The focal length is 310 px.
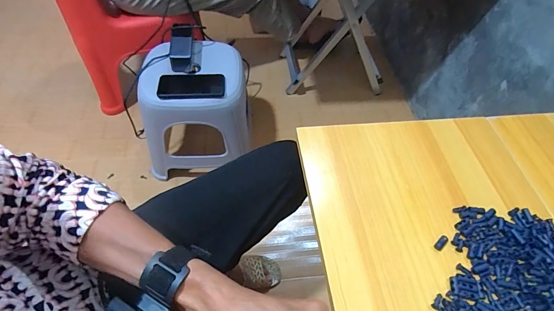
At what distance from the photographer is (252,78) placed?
4.081 feet

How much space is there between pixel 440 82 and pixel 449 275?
875 mm

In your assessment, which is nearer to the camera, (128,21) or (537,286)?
(537,286)

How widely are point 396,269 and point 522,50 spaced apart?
71.8cm

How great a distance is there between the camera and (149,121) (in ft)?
2.578

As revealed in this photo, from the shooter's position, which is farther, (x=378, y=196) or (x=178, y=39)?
(x=178, y=39)

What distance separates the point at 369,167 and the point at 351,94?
0.918 m

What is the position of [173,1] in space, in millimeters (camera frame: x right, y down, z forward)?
(-293, -437, 892)

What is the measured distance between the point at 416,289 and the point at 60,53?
1.539 meters

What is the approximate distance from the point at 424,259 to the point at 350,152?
155mm

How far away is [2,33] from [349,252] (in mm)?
1782

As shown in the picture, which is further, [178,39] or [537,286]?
[178,39]

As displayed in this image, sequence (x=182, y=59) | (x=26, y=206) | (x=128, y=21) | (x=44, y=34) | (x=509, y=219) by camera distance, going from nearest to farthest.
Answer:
(x=26, y=206) → (x=509, y=219) → (x=182, y=59) → (x=128, y=21) → (x=44, y=34)

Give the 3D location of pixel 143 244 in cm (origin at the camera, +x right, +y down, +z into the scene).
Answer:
(-12.0, 8.0, 28.4)

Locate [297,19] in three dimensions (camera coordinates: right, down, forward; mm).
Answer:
(77, -518, 1197)

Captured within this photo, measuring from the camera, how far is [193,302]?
25.8cm

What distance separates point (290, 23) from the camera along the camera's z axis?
1.200 m

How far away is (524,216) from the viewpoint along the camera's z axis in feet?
1.264

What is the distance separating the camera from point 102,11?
917mm

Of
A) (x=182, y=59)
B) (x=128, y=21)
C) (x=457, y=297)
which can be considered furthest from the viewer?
(x=128, y=21)

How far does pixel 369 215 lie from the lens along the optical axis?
1.223 ft

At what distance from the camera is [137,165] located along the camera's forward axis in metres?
0.963

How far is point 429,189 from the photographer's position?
1.327 ft
